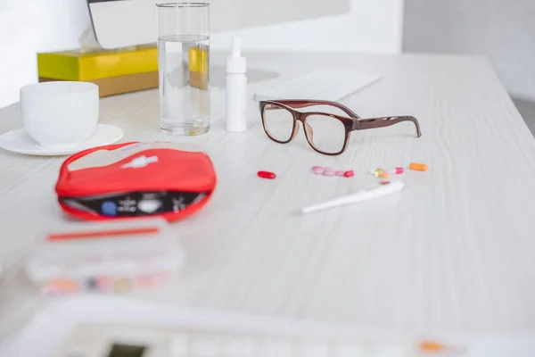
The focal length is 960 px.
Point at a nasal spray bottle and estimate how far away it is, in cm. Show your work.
Pixel: (236, 89)
Endpoints: (235, 37), (236, 131)
Apparent size = √((236 − 235)² + (131 − 37)²) = 94 px
Real size ≈ 11.3 cm
Depth = focal length × real size ÷ apparent size = 960 × 11.3 ÷ 94 = 115.4 cm
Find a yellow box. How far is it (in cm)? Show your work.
Pixel: (97, 63)
Endpoints: (37, 67), (157, 59)
Apparent size = √((157 − 37)² + (67 − 59)²) = 120 px
Real size ≈ 16.5 cm
Depth = focal length × real size ÷ apparent size = 960 × 16.5 ÷ 120 = 132.0 cm
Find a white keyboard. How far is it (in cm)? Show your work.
Pixel: (319, 86)
Endpoints: (253, 96), (381, 78)
Apparent size = √((381 − 253)² + (96 − 78)²) = 129 px
Real size ≈ 19.0 cm
Depth = focal length × real size ÷ apparent size = 960 × 19.0 ÷ 129 = 141.4 cm
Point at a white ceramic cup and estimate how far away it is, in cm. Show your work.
Pixel: (60, 112)
Endpoints: (20, 114), (98, 110)
Apparent size = √((98 − 20)² + (114 − 110)²) = 78 px
Real size ≈ 8.5 cm
Depth = focal length × real size ÷ apparent size = 960 × 8.5 ÷ 78 = 104.6 cm
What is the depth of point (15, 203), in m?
0.933
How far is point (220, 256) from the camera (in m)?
0.839
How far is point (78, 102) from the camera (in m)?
1.048
